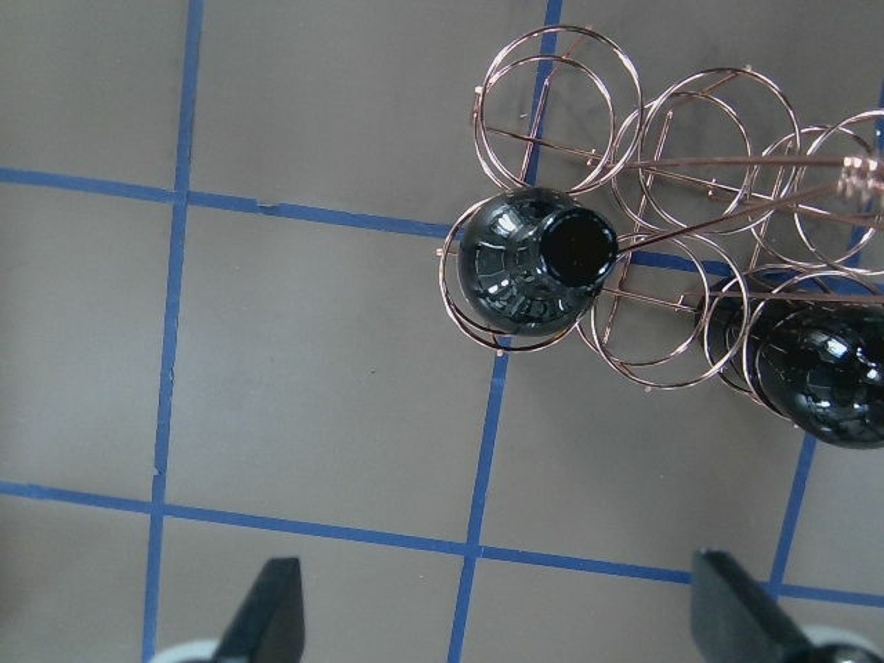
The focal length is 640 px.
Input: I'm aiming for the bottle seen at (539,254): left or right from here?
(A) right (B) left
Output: (A) right
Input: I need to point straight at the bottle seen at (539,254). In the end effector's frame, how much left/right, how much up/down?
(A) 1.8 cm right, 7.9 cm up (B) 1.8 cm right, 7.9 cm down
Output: (A) 1.8 cm right, 7.9 cm up
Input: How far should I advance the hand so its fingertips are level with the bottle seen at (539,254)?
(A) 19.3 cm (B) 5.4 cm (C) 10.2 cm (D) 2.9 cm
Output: (B) 5.4 cm
